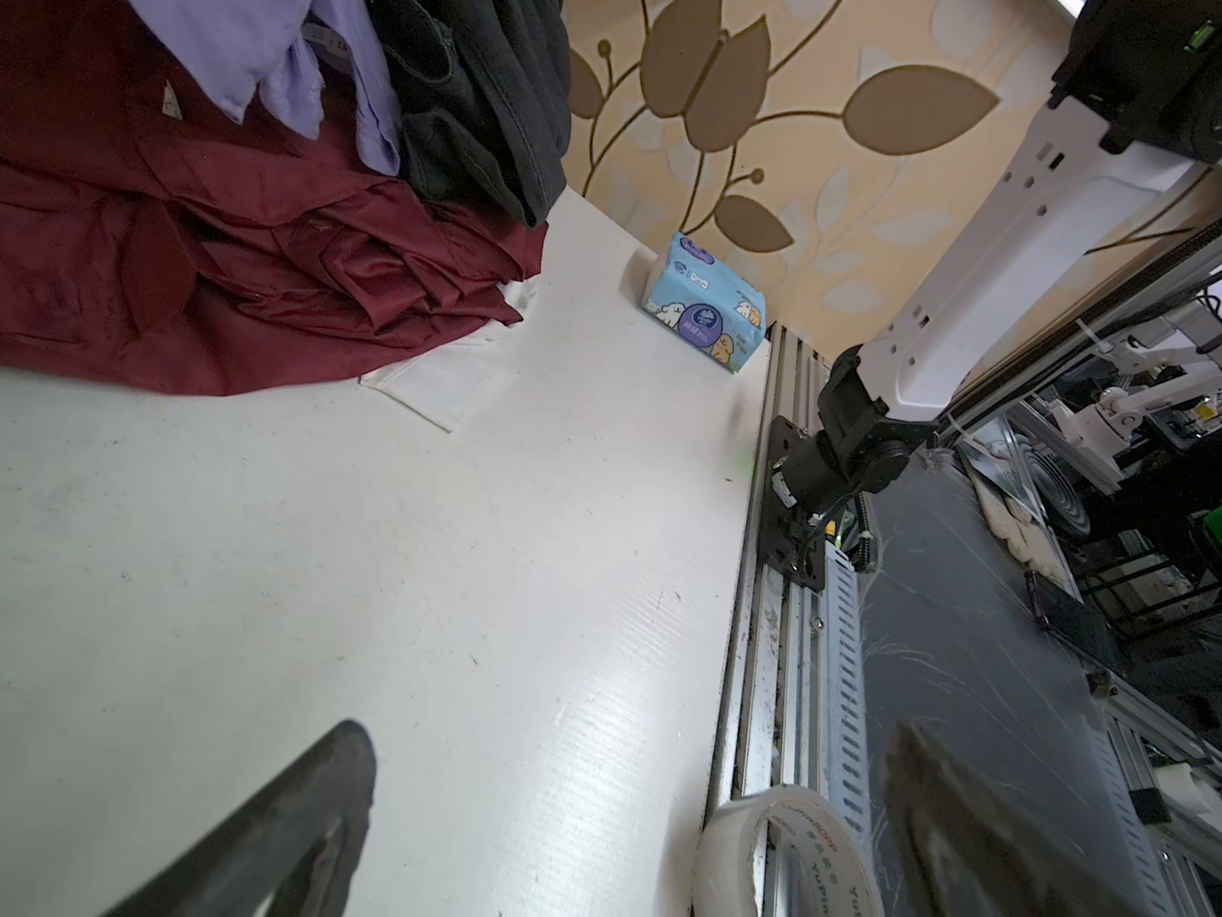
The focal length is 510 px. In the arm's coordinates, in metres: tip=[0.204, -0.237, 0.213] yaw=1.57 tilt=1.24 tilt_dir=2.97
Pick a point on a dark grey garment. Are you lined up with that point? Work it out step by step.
Dark grey garment: pixel (476, 55)
Going straight down, the gripper lands at: (417, 871)
Offset right in the picture ≈ -0.091 m (as if seen from straight overhead; perspective puts the point's pixel right of the landing spot)
Offset up in the picture ≈ 0.346 m
Picture right, in the arm's axes = (cos(yaw), sin(yaw)) = (cos(1.57), sin(1.57)) = (0.001, 1.000)
Picture up, in the arm's axes = (-sin(yaw), cos(yaw)) = (-1.000, 0.001)
Move = offset right × picture right + offset up × picture up = -0.091 × (0.001, 1.000) + 0.346 × (-1.000, 0.001) = (-0.346, -0.091) m
Goal = tip + move = (0.204, -0.237) + (-0.346, -0.091) = (-0.142, -0.328) m
Distance to move = √((-0.346)² + (-0.091)²) = 0.358 m
Lined up (within 0.02 m)? 0.358 ≥ 0.02, so no
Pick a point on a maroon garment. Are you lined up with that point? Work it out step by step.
Maroon garment: pixel (197, 253)
Going straight down, the gripper lands at: (417, 871)
Offset right in the picture ≈ -0.197 m
Offset up in the picture ≈ 0.251 m
Picture right, in the arm's axes = (cos(yaw), sin(yaw)) = (cos(1.57), sin(1.57)) = (0.001, 1.000)
Picture up, in the arm's axes = (-sin(yaw), cos(yaw)) = (-1.000, 0.001)
Move = offset right × picture right + offset up × picture up = -0.197 × (0.001, 1.000) + 0.251 × (-1.000, 0.001) = (-0.251, -0.197) m
Goal = tip + move = (0.204, -0.237) + (-0.251, -0.197) = (-0.047, -0.434) m
Distance to move = √((-0.251)² + (-0.197)²) = 0.319 m
Lined up (within 0.02 m)? 0.319 ≥ 0.02, so no
